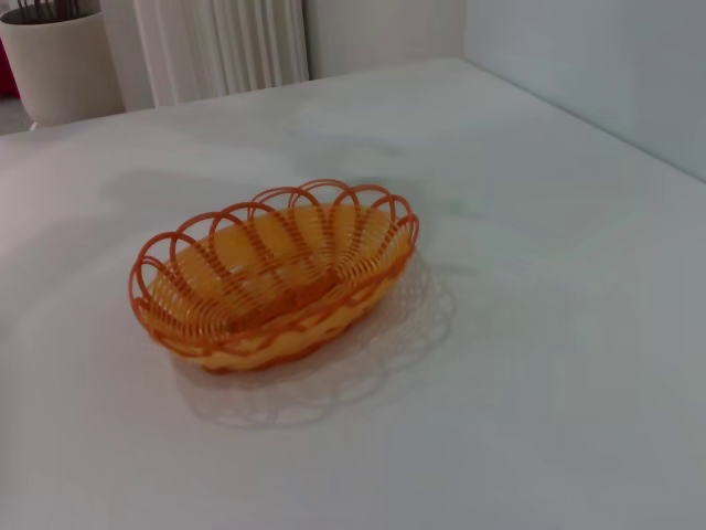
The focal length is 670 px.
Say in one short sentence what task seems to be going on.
No clear task is visible, but the camera may be approaching an empty basket on a white table.

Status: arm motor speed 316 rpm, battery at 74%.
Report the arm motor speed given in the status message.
316 rpm

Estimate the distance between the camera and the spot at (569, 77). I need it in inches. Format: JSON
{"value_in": 24.3}

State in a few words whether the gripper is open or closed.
Can't tell; no gripper is visible.

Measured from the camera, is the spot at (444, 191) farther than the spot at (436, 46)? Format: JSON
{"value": false}

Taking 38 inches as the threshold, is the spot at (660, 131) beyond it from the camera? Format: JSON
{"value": false}

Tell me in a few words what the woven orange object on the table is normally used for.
Holding bread, fruit or snacks.

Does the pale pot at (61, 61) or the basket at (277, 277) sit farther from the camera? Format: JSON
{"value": "pale pot"}

